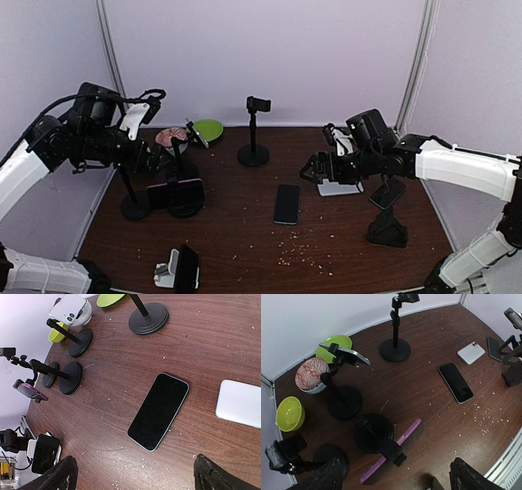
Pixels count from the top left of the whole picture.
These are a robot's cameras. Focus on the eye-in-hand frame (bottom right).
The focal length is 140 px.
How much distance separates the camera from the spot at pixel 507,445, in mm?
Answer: 344
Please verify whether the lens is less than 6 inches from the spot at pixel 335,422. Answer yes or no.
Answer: No
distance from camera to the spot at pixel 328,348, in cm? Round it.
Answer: 27
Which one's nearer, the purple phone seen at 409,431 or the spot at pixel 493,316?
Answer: purple phone seen at 409,431
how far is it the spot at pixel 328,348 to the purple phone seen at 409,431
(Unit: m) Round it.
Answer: 0.25
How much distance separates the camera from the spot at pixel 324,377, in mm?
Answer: 263
